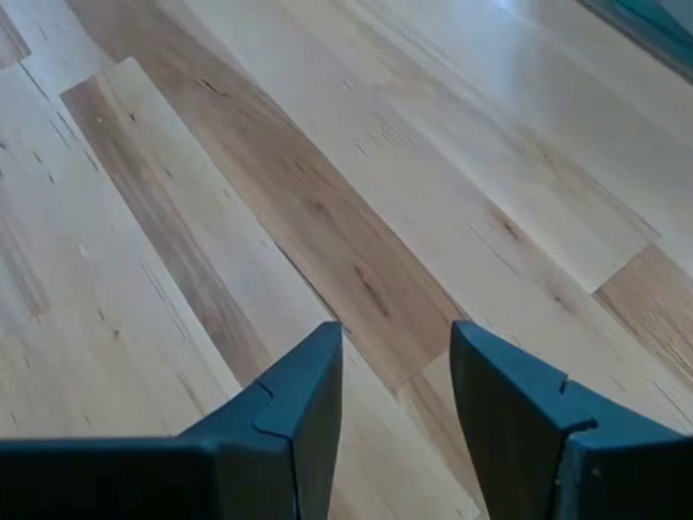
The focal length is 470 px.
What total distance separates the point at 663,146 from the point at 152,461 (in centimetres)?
24.9

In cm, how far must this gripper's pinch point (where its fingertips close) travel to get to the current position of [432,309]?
8.2

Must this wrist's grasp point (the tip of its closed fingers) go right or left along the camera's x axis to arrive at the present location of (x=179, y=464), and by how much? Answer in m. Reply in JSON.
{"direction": "left", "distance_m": 0.026}

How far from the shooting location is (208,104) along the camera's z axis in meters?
0.242

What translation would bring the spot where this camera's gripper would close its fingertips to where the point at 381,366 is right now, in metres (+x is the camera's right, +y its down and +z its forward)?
(0.001, 0.023, 0.072)

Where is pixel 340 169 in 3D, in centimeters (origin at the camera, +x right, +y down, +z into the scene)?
(-0.3, -4.2, 22.0)

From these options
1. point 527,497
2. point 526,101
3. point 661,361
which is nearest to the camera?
point 527,497

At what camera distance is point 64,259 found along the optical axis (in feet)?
0.693

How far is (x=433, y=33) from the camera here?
0.252 m

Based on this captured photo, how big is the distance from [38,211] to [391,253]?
168 millimetres

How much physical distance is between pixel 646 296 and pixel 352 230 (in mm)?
123

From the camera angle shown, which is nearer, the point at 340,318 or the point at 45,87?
the point at 340,318

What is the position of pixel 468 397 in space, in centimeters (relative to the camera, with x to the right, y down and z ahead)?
(2.4, 2.7, 9.1)

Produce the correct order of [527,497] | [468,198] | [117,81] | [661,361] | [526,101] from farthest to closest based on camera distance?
[117,81], [526,101], [468,198], [661,361], [527,497]

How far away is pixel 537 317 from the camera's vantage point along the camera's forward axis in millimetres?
184

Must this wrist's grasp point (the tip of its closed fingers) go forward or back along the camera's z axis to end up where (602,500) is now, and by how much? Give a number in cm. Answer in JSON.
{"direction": "back", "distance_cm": 5.8}

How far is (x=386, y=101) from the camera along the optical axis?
235 mm

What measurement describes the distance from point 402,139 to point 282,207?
6.6 centimetres

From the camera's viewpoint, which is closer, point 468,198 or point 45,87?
point 468,198

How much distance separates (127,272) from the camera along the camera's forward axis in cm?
20.6

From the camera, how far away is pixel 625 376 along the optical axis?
0.564 feet

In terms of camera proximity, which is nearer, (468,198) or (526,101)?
(468,198)

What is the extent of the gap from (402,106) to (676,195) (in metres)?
0.131

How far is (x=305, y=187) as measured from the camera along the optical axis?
0.712ft

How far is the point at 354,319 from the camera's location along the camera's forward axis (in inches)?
7.44

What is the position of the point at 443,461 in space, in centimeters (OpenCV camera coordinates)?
(3.5, 7.2, 16.5)

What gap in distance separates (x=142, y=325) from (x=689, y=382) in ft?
0.704
